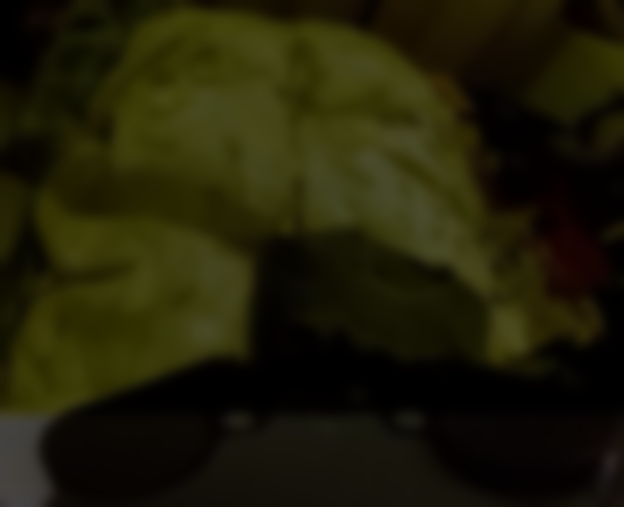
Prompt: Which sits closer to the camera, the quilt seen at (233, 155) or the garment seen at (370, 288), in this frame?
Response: The quilt.

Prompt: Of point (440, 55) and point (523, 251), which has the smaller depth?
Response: Point (523, 251).

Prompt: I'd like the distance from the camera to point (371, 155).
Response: 370 mm.

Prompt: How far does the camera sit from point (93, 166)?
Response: 197 mm.

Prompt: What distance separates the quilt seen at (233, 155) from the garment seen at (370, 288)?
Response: 196 mm.

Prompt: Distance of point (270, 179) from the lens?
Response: 292 mm.

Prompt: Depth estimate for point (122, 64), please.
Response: 257 mm.

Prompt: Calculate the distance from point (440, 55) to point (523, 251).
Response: 1414 mm.

